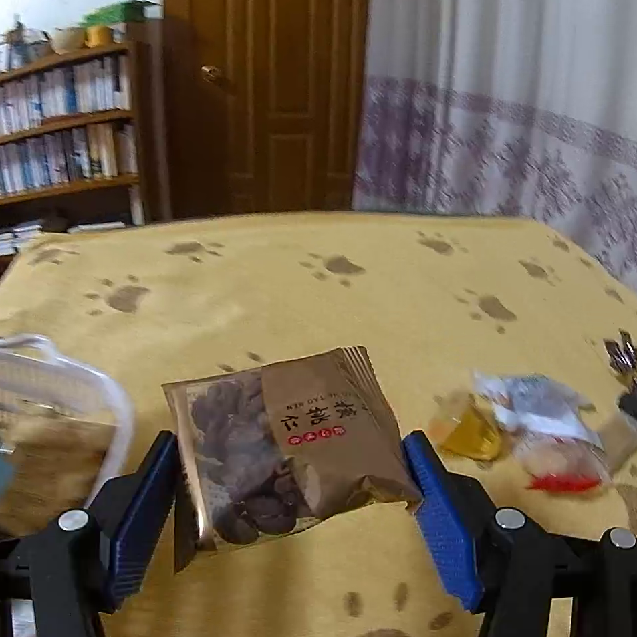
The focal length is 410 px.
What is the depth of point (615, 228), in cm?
58.3
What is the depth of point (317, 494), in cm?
9.3
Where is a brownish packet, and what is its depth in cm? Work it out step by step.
Pixel: (283, 446)
Edges: (185, 473), (394, 416)
Apparent size = sqrt((394 - 185)^2 + (473 - 416)^2) = 217 px
Actual size: about 5.7 cm
Distance from the camera = focal length * actual size / apparent size = 410 * 5.7 / 217 = 10.8 cm
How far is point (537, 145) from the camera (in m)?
0.771
